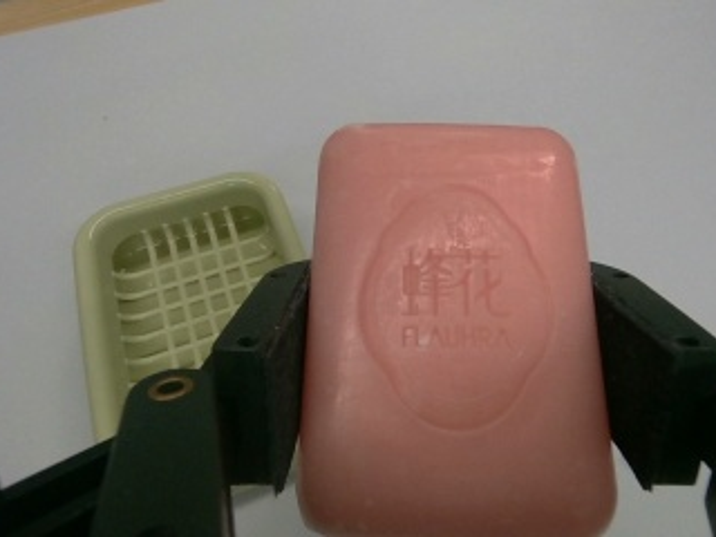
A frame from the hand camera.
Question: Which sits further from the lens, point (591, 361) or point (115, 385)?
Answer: point (115, 385)

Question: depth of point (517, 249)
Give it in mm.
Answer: approximately 80 mm

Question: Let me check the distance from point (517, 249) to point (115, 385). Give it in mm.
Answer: approximately 152 mm

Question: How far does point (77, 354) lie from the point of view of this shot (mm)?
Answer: approximately 207 mm

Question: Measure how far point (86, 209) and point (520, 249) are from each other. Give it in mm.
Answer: approximately 228 mm

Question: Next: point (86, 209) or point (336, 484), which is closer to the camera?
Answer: point (336, 484)

